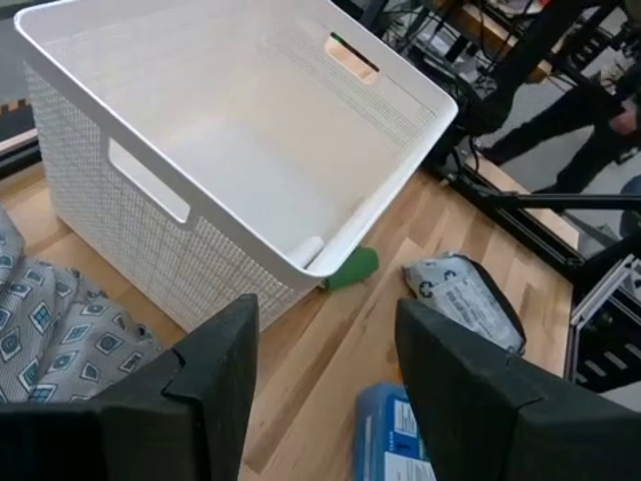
Say the depth of the point at (84, 337). (Unit: cm) Digits only.
33.1
Say the depth of the point at (267, 96). (Unit: cm) Digits only.
63.8
Say the depth of the point at (307, 406). (Unit: cm) Digits only.
46.3
Say the depth of the point at (217, 385). (Unit: cm) Digits only.
6.6
Say the depth of the point at (534, 461). (Unit: cm) Digits only.
5.7
Say the depth of the point at (140, 28). (Unit: cm) Digits only.
42.3
How far are the point at (534, 461) and the point at (267, 96) from each other in cm? Digits only.
63.8
From the camera, how far is the point at (504, 70) in cm? Digits only.
70.1
